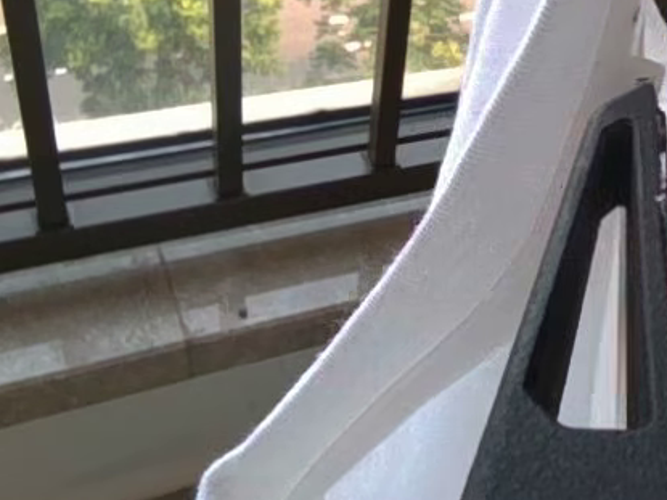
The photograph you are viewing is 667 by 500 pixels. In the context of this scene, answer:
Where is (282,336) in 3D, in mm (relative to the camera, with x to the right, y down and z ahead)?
(-37, 69, 890)

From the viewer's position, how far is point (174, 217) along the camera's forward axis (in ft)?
2.90

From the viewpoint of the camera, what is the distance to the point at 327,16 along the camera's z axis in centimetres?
86.6

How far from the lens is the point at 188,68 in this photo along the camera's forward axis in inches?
33.98

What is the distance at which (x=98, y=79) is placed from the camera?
84.6 cm

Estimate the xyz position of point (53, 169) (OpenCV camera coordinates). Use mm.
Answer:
(-198, -61, 833)

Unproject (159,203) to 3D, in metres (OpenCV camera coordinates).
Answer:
(-0.131, -0.039, 0.882)

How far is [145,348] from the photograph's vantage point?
85.7 cm

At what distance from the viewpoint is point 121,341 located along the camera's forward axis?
2.822 ft

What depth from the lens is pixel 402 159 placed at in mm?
925

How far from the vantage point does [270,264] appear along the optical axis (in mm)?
923

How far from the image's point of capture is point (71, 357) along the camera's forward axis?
850 millimetres
